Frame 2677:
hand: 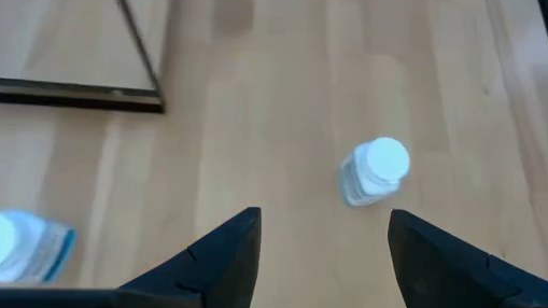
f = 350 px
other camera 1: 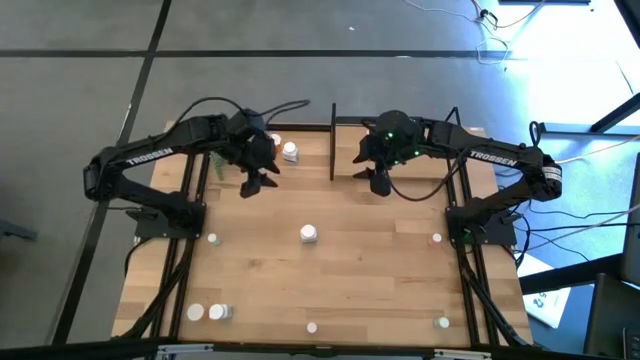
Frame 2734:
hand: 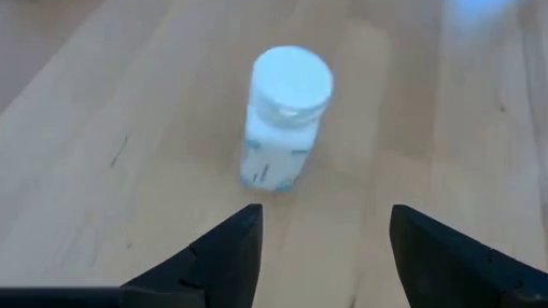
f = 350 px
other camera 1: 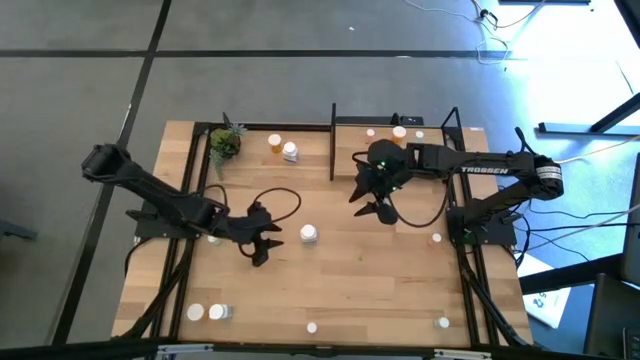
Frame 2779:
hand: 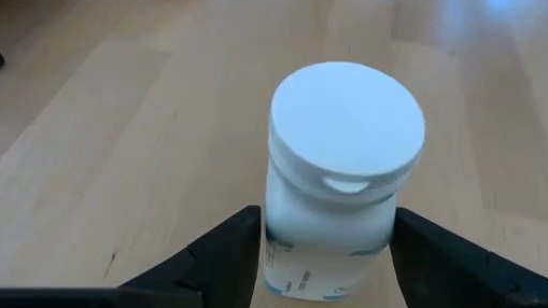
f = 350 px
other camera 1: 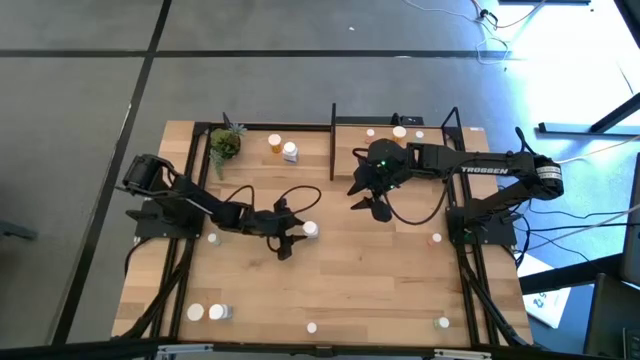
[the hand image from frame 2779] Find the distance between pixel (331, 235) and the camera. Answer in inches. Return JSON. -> {"result_in": 3.6}
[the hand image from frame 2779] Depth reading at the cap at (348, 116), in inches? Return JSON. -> {"result_in": 3.3}
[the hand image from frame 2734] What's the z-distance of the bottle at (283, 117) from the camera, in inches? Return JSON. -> {"result_in": 6.4}
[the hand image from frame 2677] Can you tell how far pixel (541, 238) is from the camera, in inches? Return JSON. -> {"result_in": 14.5}
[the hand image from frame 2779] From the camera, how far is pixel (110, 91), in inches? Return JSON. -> {"result_in": 8.1}
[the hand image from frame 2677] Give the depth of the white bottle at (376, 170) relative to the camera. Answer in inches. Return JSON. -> {"result_in": 11.3}
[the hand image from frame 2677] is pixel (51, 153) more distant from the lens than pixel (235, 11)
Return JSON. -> {"result": false}
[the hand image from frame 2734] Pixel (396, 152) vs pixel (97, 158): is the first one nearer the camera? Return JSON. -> {"result": false}
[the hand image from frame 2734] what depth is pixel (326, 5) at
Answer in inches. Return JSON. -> {"result_in": 12.9}
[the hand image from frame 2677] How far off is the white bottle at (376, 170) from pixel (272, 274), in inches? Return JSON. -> {"result_in": 5.5}
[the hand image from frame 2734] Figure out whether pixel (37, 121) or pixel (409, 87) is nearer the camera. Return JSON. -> {"result": "pixel (37, 121)"}
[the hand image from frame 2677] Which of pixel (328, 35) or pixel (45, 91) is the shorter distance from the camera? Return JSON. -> {"result": "pixel (45, 91)"}
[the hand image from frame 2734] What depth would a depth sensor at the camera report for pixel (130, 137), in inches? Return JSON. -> {"result_in": 9.1}
